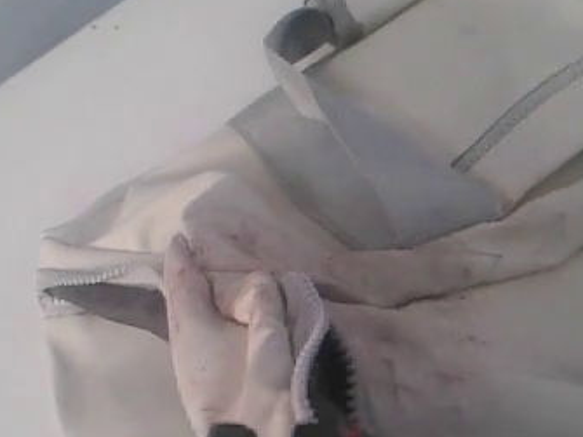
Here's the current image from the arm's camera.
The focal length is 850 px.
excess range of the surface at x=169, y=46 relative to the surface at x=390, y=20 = 0.11 meters.
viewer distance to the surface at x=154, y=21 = 0.52 meters.
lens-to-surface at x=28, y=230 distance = 0.47 meters.
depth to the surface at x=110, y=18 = 0.53 meters.
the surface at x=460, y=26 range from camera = 0.38 meters.
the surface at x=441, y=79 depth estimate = 0.37 meters.
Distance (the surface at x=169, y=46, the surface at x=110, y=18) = 0.05 meters.
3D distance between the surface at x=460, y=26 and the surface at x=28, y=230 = 0.25 meters.
